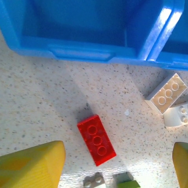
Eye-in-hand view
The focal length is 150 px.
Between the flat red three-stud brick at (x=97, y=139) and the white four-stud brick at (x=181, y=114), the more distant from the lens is the white four-stud brick.
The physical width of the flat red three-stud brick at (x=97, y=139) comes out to 0.03 meters.
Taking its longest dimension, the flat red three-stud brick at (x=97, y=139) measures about 0.07 meters.
